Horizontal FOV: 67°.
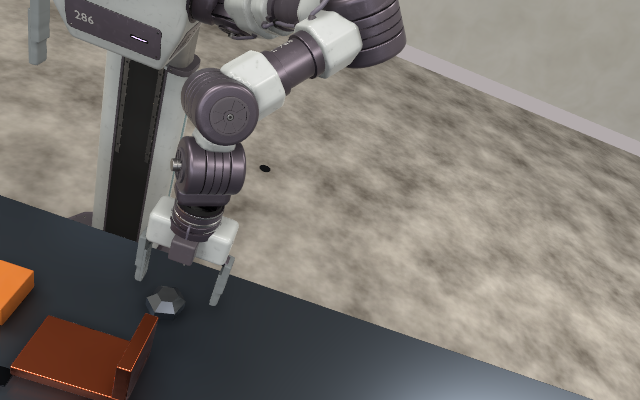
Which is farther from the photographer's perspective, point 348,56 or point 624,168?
point 624,168

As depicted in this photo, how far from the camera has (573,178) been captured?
3.93m

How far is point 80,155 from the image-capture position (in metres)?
2.13

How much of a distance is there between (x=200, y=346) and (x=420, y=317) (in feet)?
5.18

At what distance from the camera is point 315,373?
2.372 feet

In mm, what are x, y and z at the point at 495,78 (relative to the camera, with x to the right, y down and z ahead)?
(1906, -1320, 5209)

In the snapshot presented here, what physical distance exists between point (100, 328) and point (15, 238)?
20.4 centimetres

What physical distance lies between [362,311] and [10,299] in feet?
5.11

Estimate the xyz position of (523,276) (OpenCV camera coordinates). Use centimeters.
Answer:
(111.3, 41.9, 262.4)

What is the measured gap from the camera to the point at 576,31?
190.17 inches

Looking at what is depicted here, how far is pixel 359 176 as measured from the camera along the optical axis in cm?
280.9

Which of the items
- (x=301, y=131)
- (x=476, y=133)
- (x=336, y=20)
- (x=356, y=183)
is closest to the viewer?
(x=336, y=20)

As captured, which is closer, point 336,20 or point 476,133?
point 336,20

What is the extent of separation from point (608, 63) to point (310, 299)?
4641 mm

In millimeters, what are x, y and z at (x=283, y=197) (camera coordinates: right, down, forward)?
(-184, -13, 2411)

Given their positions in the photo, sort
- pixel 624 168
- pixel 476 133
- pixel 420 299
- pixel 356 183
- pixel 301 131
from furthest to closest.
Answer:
pixel 624 168
pixel 476 133
pixel 301 131
pixel 356 183
pixel 420 299

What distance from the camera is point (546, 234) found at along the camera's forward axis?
3.07 m

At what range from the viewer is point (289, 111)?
3104 mm

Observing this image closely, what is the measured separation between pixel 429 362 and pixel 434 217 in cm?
200.6

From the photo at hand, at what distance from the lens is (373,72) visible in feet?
13.62

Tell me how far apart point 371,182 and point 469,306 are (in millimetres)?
902

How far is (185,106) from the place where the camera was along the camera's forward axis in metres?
0.55

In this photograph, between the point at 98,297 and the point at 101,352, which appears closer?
the point at 101,352
